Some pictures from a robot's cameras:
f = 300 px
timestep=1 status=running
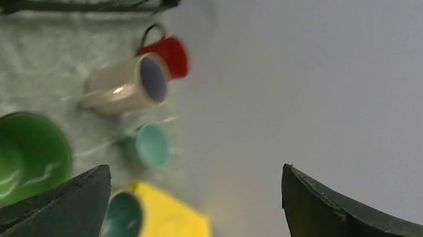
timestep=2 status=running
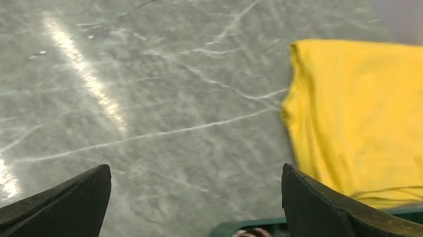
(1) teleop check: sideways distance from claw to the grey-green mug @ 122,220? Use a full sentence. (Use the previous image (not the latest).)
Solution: To be in line with the grey-green mug @ 122,220, the fingertips should slide 0.132 meters to the left.
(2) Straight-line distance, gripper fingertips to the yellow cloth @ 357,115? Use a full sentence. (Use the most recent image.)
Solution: The gap between the jaw tips and the yellow cloth @ 357,115 is about 0.367 meters.
